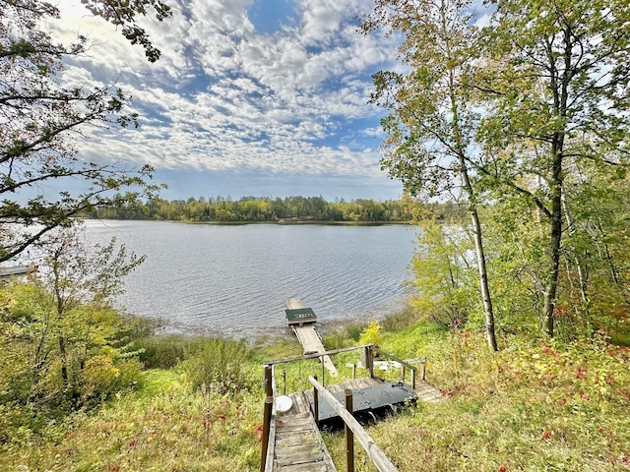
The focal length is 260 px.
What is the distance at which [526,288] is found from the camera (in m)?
7.02

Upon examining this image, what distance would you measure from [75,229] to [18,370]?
3.59 metres

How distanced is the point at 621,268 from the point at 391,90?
281 inches

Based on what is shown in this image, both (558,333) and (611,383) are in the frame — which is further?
(558,333)

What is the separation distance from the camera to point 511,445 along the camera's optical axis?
3264mm

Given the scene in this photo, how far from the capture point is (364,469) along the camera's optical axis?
11.5 ft

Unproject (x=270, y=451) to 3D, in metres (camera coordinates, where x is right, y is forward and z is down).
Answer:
(-0.60, 3.52, 2.88)

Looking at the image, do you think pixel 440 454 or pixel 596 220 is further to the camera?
pixel 596 220

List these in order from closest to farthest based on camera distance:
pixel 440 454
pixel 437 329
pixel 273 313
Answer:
pixel 440 454
pixel 437 329
pixel 273 313

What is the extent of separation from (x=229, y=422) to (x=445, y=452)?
4260mm

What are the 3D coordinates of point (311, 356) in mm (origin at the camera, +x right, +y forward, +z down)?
(-82, 6309, 2883)

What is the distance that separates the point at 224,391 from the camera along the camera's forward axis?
824cm

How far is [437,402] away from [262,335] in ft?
43.1

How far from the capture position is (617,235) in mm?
6555

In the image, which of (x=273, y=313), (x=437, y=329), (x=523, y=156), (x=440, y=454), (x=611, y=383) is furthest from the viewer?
(x=273, y=313)

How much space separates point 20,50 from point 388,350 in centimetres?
1447

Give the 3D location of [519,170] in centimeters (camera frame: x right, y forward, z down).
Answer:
(369, 477, -118)

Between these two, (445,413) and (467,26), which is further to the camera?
(467,26)

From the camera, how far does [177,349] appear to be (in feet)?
45.9

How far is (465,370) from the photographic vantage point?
671 centimetres

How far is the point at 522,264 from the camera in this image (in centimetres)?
634

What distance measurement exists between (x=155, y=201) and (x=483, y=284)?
7452 millimetres

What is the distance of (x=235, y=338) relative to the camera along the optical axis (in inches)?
637
